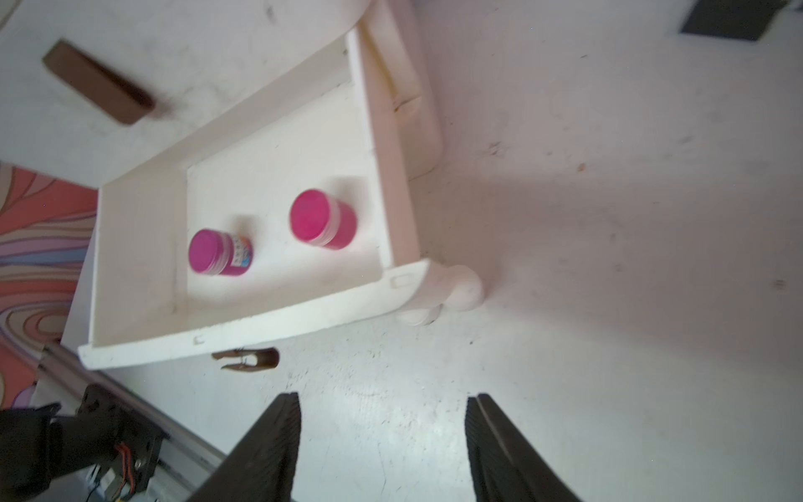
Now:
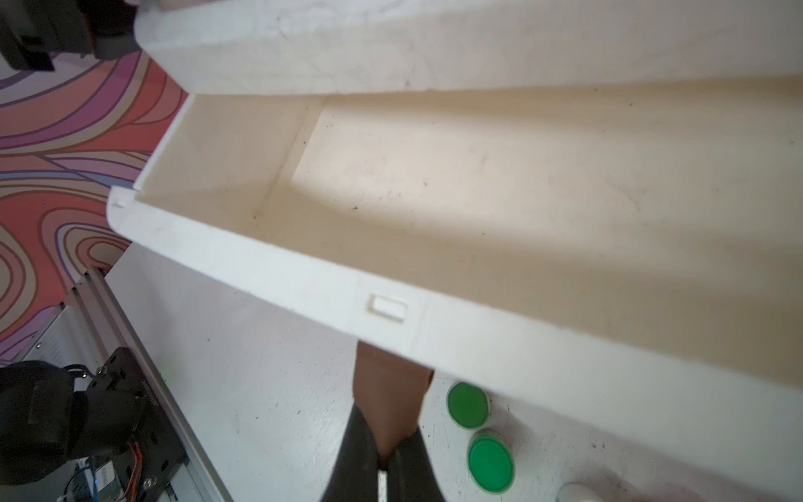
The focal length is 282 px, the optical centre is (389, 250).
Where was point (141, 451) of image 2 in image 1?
[127, 446]
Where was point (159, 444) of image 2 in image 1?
[139, 434]
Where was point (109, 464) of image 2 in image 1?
[110, 471]
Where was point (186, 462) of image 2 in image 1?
[167, 437]
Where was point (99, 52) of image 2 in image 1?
moved
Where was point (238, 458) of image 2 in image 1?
[200, 410]
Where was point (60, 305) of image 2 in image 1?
[34, 384]
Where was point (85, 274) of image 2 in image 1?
[45, 349]
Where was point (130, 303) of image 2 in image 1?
hidden
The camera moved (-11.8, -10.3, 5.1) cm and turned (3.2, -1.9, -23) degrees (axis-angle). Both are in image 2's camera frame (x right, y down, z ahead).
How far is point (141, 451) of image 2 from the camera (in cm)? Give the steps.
In image 1: (127, 446)
Lens distortion: small, but non-square pixels can throw off triangulation
Depth by eye ~ 31.9 cm
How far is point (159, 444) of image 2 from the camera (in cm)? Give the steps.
In image 1: (139, 434)
Lens distortion: small, but non-square pixels can throw off triangulation
Depth by eye ~ 31.6 cm
